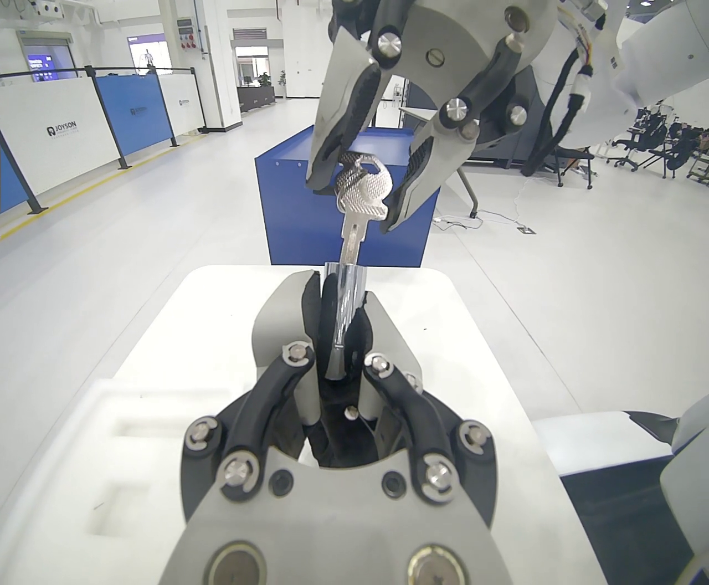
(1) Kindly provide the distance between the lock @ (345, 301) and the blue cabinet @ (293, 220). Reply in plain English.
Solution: Best guess: 570 mm.
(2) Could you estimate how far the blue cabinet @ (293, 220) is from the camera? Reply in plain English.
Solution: It's roughly 637 mm from the lens.
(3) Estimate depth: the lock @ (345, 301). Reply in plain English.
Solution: 110 mm, roughly.
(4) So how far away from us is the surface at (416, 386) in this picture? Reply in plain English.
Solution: About 84 mm.
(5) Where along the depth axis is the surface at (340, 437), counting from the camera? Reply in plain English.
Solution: It's about 109 mm away.
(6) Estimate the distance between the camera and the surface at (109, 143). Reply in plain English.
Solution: Maybe 3161 mm.
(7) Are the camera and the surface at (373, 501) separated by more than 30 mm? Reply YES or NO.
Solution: YES
